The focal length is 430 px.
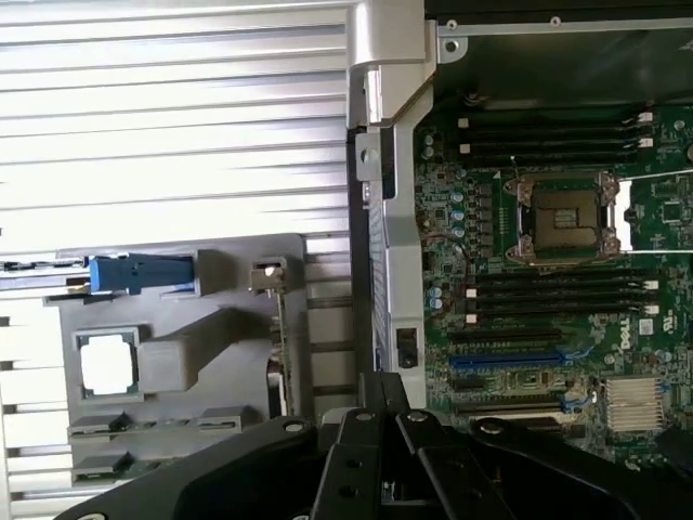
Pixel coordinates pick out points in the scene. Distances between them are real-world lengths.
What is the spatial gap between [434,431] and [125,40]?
0.41 meters

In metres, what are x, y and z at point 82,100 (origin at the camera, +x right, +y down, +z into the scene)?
(-0.230, -0.144, 0.368)

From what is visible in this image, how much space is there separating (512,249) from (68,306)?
0.38 m

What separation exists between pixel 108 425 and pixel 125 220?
17.3cm

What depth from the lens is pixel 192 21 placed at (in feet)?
1.20

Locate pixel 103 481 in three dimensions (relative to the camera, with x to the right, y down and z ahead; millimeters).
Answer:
(-201, 180, 350)

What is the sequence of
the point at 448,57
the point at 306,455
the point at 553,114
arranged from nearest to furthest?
the point at 306,455 < the point at 448,57 < the point at 553,114

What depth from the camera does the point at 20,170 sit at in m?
0.37

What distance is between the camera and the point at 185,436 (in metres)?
0.37

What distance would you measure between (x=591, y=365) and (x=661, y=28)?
0.26 metres

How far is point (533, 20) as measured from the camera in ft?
0.67

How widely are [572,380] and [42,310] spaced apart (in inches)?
18.43

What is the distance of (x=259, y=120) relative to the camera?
0.37 meters

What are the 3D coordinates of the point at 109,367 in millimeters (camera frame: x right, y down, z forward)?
(-197, 86, 353)

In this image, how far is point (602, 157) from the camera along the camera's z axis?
1.167ft

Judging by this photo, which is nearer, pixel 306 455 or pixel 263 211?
pixel 306 455

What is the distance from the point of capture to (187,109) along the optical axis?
36.9 cm

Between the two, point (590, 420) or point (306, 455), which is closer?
point (306, 455)

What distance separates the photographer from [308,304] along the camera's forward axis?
0.38 m

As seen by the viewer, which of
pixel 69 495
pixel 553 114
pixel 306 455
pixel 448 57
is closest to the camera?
pixel 306 455

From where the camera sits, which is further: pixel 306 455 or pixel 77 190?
pixel 77 190

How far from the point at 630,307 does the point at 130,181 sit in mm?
445

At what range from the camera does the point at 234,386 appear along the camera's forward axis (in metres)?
0.37
